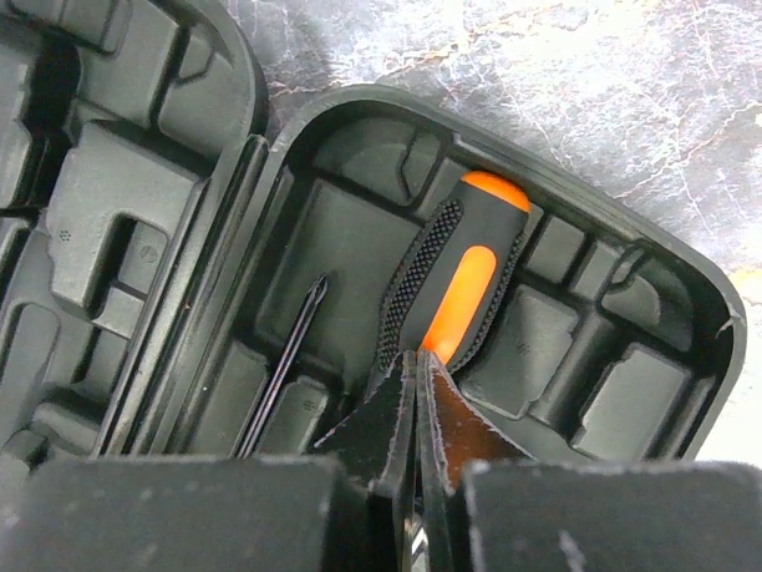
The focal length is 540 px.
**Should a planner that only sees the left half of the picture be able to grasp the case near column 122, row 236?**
yes

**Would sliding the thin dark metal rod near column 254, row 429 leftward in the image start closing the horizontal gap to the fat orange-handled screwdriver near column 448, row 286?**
no

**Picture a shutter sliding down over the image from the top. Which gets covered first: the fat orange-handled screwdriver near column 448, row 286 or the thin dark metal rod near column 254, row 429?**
the fat orange-handled screwdriver

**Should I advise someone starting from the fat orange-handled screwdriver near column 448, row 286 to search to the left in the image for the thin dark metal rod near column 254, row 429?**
yes

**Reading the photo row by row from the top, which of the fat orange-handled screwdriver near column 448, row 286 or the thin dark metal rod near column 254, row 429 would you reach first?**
the fat orange-handled screwdriver

